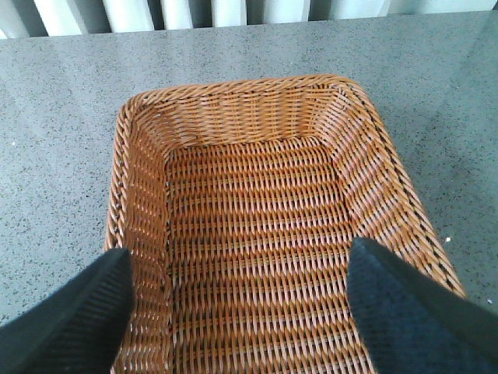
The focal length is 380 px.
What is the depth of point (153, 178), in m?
0.362
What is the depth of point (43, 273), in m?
0.335
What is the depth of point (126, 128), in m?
0.349
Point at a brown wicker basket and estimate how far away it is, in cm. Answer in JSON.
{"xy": [234, 117], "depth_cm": 39.8}
